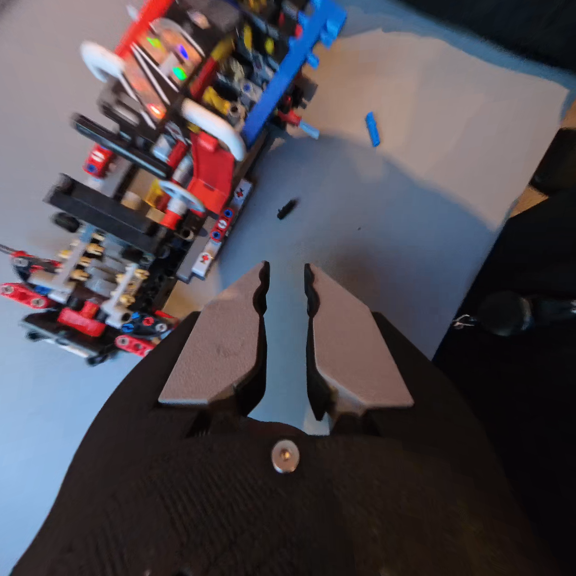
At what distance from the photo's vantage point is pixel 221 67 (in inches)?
5.44

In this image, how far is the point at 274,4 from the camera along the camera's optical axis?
12.8 centimetres

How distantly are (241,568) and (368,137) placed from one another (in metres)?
0.235

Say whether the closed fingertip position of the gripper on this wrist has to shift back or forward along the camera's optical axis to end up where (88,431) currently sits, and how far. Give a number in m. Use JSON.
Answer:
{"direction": "back", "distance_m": 0.094}

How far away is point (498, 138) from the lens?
211 mm

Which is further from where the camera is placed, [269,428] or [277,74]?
[269,428]

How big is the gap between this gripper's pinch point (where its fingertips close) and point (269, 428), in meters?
0.122

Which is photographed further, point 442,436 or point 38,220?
point 38,220

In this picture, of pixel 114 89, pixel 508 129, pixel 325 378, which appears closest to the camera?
pixel 325 378

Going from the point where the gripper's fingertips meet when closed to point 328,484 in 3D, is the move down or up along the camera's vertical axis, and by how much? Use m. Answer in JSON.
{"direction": "down", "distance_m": 0.052}

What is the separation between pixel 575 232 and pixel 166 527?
26.1cm

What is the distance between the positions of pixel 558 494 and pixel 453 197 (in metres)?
0.204

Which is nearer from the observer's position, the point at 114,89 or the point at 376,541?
the point at 376,541

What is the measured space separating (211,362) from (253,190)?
140mm

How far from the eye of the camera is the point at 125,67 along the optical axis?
0.099 meters

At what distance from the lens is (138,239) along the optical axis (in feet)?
0.383

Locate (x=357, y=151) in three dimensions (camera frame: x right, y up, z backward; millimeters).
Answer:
(55, 107, -190)

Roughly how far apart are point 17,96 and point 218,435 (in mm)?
239

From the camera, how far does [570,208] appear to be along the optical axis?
17.6 cm

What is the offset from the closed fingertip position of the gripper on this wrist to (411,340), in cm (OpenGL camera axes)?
(10.2, -5.8, -4.7)

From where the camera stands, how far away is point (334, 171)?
0.615ft

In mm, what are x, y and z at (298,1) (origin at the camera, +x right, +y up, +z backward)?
(6, 159, -134)

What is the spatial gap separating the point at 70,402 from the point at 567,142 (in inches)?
19.63

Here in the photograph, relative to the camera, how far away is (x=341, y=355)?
0.251ft

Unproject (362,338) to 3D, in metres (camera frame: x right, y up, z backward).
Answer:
(0.026, -0.017, -0.083)

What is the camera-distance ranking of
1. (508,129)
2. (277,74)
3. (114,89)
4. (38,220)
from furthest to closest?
(508,129) > (38,220) > (277,74) > (114,89)

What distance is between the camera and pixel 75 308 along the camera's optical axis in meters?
0.136
